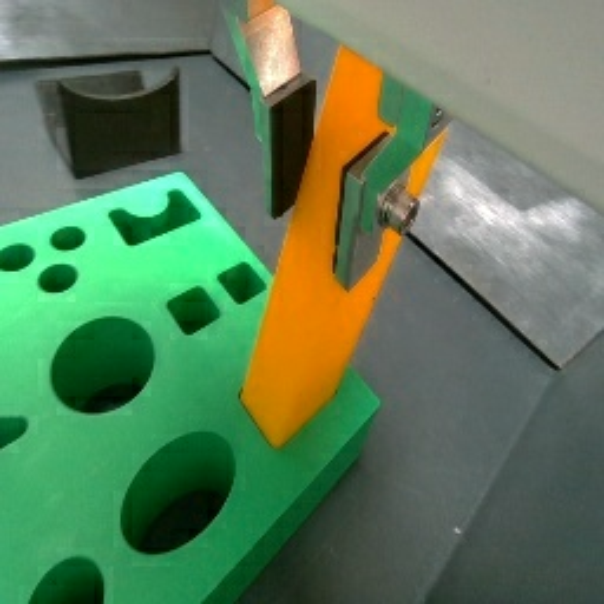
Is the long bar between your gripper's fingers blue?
No, it's orange.
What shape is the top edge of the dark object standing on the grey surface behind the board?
A concave curve.
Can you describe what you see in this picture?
Gripper fingers are around an orange bar that stands in a slot of a green board with holes of various shapes, on a dark grey surface with a dark curved-top piece and metal plates nearby.
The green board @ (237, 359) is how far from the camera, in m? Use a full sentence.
From the viewpoint of this photo, the green board @ (237, 359) is 0.223m away.
